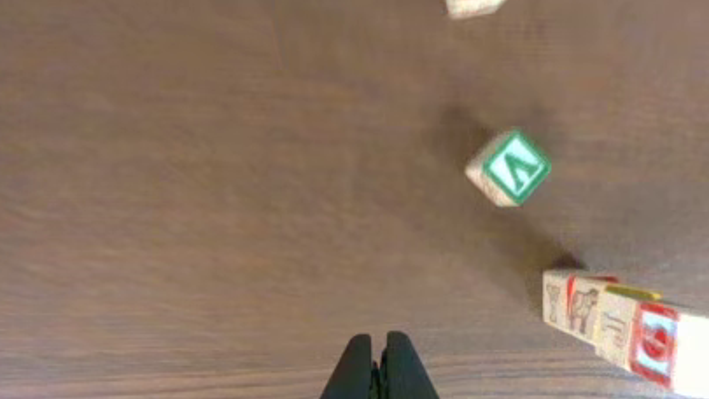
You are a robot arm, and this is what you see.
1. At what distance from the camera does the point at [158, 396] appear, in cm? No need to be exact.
31 cm, roughly.
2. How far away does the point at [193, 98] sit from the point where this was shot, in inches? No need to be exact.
12 in.
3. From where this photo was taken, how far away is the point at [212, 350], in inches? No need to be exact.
About 12 in from the camera.
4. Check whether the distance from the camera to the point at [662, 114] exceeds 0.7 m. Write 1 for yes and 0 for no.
0
